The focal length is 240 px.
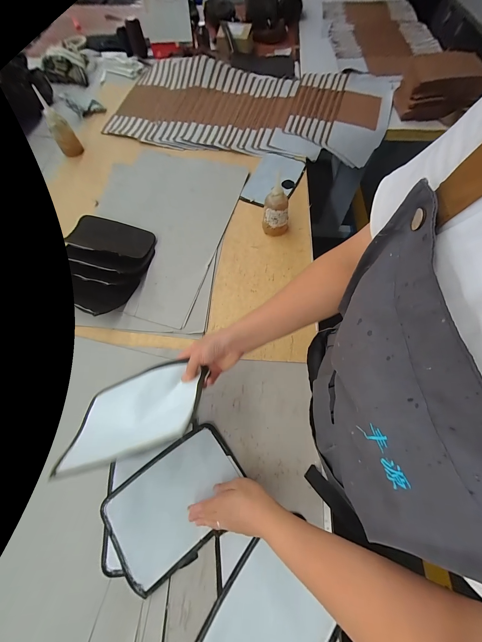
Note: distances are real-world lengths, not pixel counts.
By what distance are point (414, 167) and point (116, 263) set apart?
530 millimetres

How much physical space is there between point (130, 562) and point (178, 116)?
3.939ft

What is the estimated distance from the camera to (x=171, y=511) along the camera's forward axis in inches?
15.82

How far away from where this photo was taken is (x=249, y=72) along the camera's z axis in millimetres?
854

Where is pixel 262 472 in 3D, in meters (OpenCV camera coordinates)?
(0.038, 0.268, 0.426)

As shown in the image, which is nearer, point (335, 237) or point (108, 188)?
point (108, 188)

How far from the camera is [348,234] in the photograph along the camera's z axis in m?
1.43

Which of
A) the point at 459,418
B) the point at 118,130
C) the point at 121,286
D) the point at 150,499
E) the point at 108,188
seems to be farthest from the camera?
the point at 118,130

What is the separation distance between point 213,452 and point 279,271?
0.42 m

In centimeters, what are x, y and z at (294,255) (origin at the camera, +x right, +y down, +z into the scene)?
(13.4, -16.5, 60.5)

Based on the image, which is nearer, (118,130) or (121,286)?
(121,286)

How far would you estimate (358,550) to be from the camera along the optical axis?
0.860 feet

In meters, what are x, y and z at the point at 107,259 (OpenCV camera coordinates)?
(-0.293, -0.135, 0.528)

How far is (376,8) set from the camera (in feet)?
3.28

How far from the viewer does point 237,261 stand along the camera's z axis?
0.60 m

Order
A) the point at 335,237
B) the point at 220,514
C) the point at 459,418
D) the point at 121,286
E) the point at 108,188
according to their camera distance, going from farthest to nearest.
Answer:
the point at 335,237
the point at 108,188
the point at 121,286
the point at 220,514
the point at 459,418

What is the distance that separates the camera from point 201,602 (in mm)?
355

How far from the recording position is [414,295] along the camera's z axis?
14.4 cm

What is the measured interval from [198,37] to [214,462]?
148.6 cm

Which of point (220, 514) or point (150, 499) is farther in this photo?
point (150, 499)

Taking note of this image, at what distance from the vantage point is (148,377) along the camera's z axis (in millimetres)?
393

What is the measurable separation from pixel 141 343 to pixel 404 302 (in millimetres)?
499

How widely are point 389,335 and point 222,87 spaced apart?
1154 millimetres
